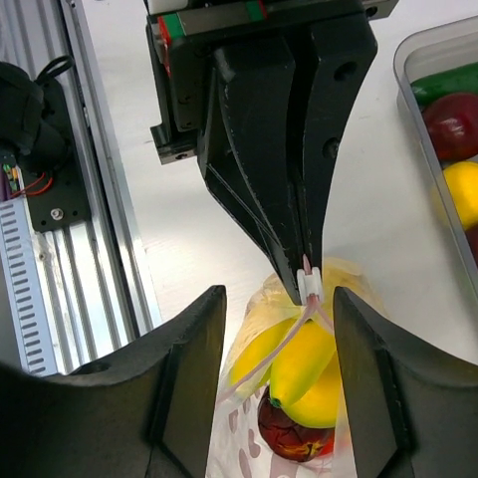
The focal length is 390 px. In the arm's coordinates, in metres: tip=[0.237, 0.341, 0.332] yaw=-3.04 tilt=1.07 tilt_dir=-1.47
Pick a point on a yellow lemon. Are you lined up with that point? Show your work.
Yellow lemon: pixel (472, 184)
Going straight down, the gripper lands at: (281, 313)
Offset right in the image ~ 0.208 m
Offset up in the image ~ 0.134 m
Image right, in the arm's axes = (cos(yaw), sin(yaw)) = (cos(-3.04), sin(-3.04)) = (-0.995, -0.101)
Image up, in the arm's axes = (-sin(yaw), cos(yaw)) = (0.101, -0.995)
Move = offset right * image right + offset up * image up = 0.208 * (-0.995, -0.101) + 0.134 * (0.101, -0.995) = (-0.193, -0.154) m
New position = tip + move = (0.237, 0.341) + (-0.193, -0.154) = (0.044, 0.187) m
Distance to move = sqrt((-0.193)**2 + (-0.154)**2) = 0.247 m
Lined up (within 0.02 m)? 0.247 >= 0.02, so no
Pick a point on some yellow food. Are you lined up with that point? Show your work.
Yellow food: pixel (315, 410)
Going straight down, the gripper lands at: (281, 313)
Offset right in the image ~ 0.025 m
Offset up in the image ~ -0.075 m
Image right, in the arm's axes = (cos(yaw), sin(yaw)) = (cos(-3.04), sin(-3.04)) = (-0.995, -0.101)
Image up, in the arm's axes = (-sin(yaw), cos(yaw)) = (0.101, -0.995)
Move = offset right * image right + offset up * image up = 0.025 * (-0.995, -0.101) + (-0.075) * (0.101, -0.995) = (-0.032, 0.072) m
New position = tip + move = (0.237, 0.341) + (-0.032, 0.072) = (0.205, 0.413) m
Distance to move = sqrt((-0.032)**2 + 0.072**2) = 0.079 m
Lined up (within 0.02 m)? 0.079 >= 0.02, so no
